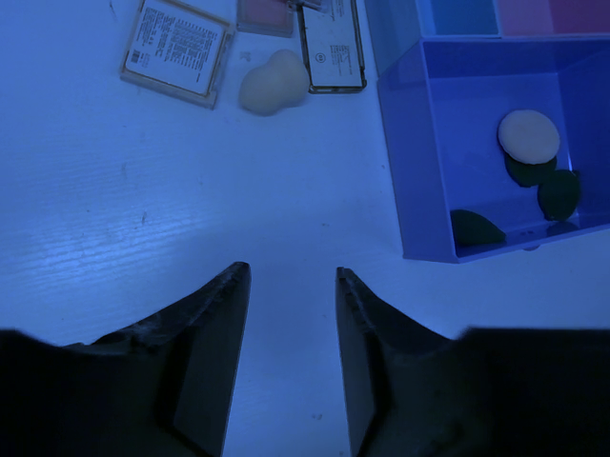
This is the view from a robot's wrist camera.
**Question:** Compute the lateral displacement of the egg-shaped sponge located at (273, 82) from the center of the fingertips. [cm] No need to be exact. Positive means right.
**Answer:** -2

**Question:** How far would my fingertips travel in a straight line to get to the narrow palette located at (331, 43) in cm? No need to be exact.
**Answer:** 24

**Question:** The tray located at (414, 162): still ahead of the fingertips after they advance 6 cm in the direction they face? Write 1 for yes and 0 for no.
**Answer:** 1

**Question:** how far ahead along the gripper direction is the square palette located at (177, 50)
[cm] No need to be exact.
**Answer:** 20

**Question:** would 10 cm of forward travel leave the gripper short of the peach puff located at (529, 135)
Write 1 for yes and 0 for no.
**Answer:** 1

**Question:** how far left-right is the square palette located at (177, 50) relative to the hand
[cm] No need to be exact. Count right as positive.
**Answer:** -9

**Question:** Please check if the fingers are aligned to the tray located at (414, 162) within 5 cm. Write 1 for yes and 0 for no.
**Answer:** 0

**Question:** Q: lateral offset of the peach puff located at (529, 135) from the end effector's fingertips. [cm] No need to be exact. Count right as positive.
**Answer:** 22

